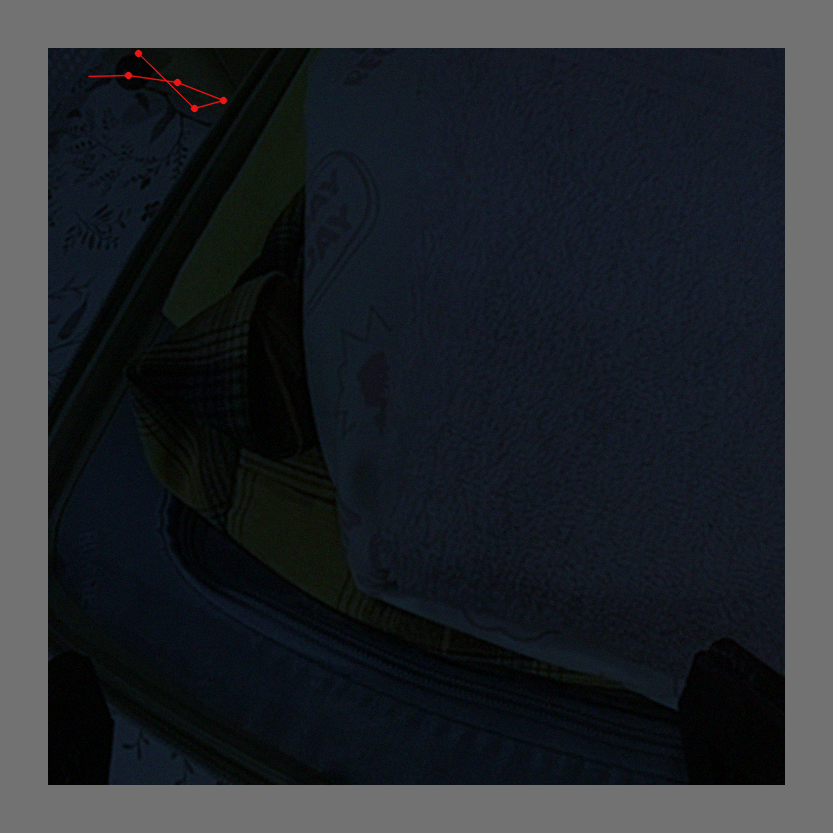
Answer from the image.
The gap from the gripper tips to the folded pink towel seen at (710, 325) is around 91 millimetres.
